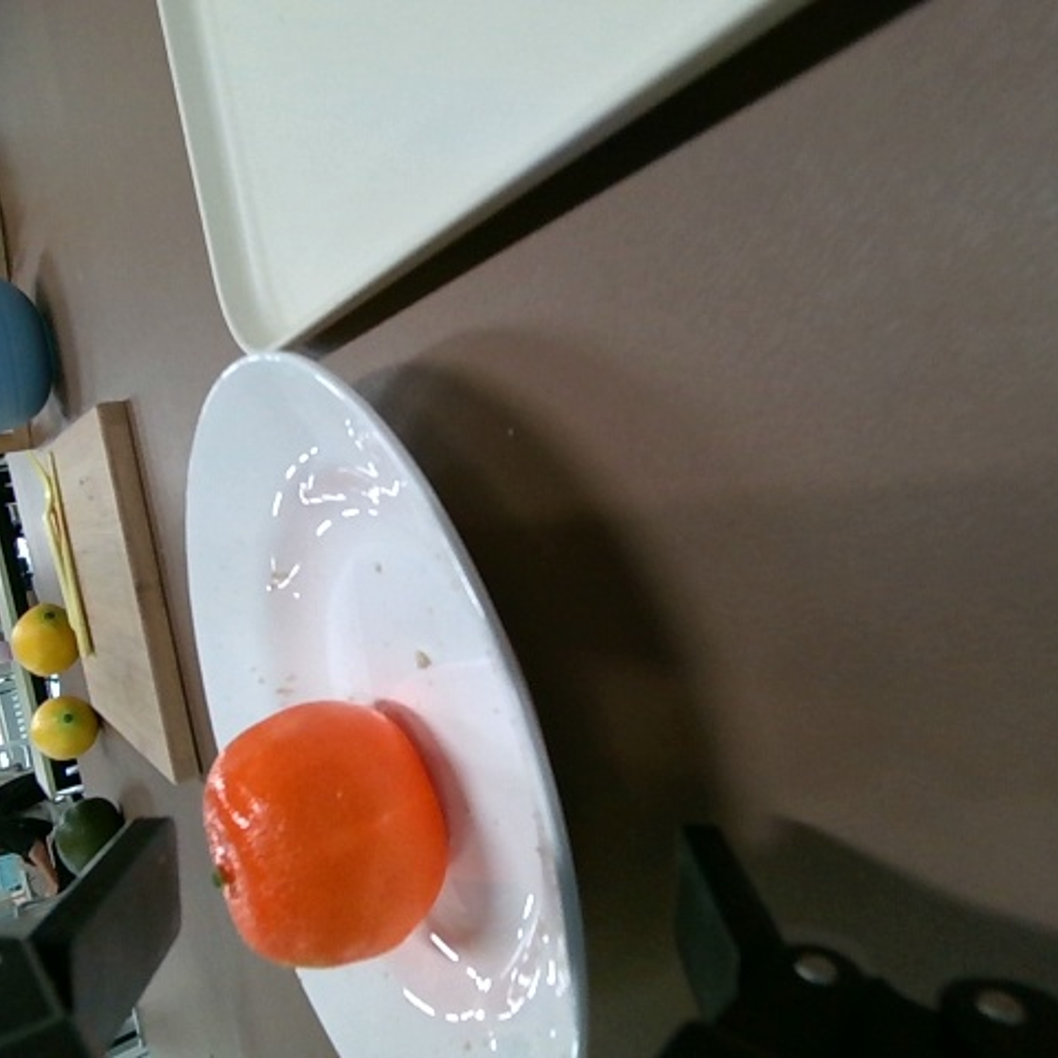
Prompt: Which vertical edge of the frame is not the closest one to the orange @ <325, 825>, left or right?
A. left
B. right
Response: B

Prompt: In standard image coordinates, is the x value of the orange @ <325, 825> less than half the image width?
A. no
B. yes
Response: B

